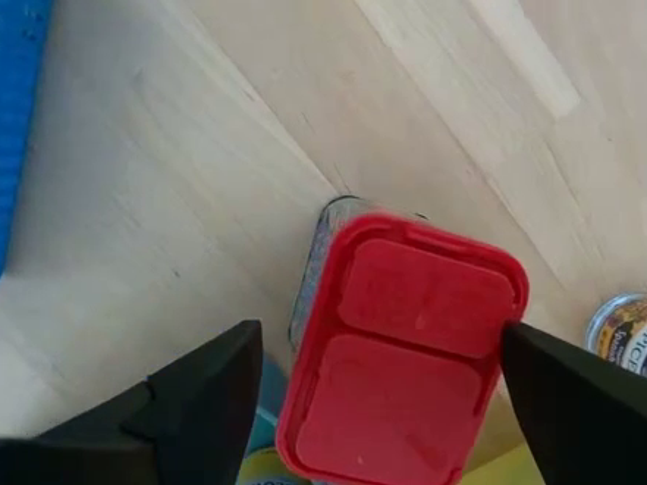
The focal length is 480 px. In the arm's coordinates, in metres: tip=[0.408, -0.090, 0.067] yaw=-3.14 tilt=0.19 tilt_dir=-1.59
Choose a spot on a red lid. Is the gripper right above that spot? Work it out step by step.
Red lid: at (421, 294)
Where the gripper would land: (389, 345)
Gap right in the image ≈ 0.006 m
Gap up in the image ≈ 0.012 m
Image right, in the arm's axes = (cos(yaw), sin(yaw)) = (cos(-3.14), sin(-3.14)) = (-1.000, -0.002)
Image up, in the arm's axes = (-sin(yaw), cos(yaw)) = (0.002, -1.000)
Move = gap right × image right + gap up × image up = 0.006 × (-1.000, -0.002) + 0.012 × (0.002, -1.000) = (-0.006, -0.012) m
Goal = tip + move = (0.408, -0.090) + (-0.006, -0.012) = (0.402, -0.102) m
Distance to move = √((-0.006)² + (-0.012)²) = 0.013 m
Lined up (within 0.02 m)? 0.013 < 0.02, so yes
